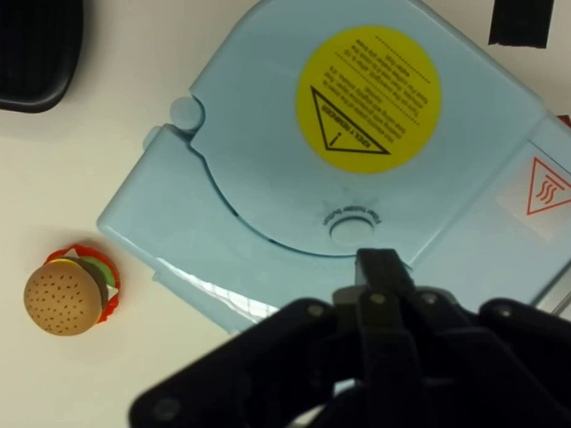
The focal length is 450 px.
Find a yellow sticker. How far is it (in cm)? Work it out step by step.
Position in the image: (369, 99)
Edge pixels: (368, 26), (368, 172)
Span in pixels = 172 - 26 = 146 px
Physical span ≈ 6.6 cm
Depth = focal length · physical span / span in pixels = 450 · 6.6 / 146 = 20.3 cm
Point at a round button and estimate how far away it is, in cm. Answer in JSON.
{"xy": [351, 231], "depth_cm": 21.6}
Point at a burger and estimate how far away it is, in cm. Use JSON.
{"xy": [66, 296], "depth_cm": 39.1}
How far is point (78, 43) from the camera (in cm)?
38.4
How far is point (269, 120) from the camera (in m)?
0.21
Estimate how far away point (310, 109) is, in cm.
20.8
